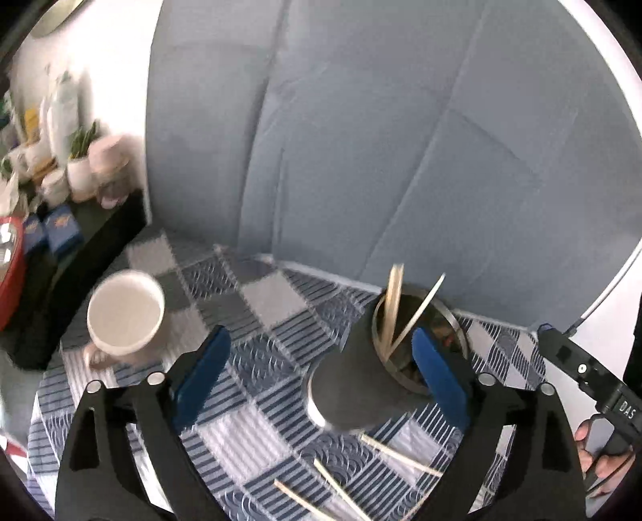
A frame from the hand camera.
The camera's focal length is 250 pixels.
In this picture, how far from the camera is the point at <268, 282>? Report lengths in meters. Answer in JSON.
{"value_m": 0.372}
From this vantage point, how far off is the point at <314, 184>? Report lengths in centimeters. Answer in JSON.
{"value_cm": 30.5}
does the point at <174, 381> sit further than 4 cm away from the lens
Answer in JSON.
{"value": true}
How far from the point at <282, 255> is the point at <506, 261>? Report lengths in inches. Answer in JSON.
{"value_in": 15.4}
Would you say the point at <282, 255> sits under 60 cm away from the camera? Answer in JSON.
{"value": true}
